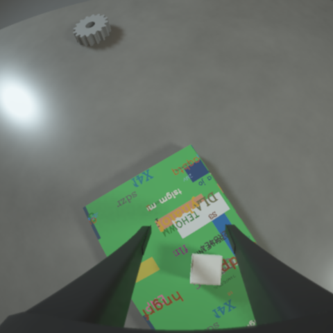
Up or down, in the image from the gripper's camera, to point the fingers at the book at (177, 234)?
down
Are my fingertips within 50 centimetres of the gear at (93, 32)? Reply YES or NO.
YES
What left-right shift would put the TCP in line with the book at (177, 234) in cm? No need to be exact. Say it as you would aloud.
one centimetre to the left
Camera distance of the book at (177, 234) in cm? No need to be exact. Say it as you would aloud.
twenty-one centimetres
